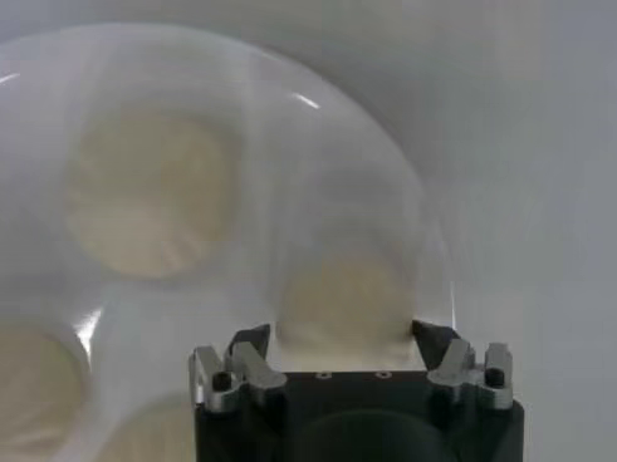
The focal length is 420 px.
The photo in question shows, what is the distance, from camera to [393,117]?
0.824 ft

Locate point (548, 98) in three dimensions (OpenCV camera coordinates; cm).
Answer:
(16.4, -9.1, 27.7)

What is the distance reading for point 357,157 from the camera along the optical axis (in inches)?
9.00

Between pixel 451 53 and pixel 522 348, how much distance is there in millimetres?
205

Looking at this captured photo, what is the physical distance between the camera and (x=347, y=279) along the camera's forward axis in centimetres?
23.6

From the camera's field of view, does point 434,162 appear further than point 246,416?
Yes

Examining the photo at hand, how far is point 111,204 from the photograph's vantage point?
0.693ft

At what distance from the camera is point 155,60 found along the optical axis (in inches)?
7.84

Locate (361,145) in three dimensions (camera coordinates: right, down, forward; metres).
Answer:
(0.029, -0.047, 0.226)

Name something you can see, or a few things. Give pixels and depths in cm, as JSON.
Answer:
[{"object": "plate", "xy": [33, 87], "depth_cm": 18.8}]

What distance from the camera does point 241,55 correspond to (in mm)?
206

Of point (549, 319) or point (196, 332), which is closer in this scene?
point (196, 332)

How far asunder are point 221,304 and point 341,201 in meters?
0.09

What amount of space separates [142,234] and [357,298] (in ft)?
0.40

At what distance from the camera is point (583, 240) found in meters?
0.29

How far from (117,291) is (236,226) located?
0.07 metres

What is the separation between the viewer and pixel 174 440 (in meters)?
0.23

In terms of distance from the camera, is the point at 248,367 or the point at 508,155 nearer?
the point at 248,367
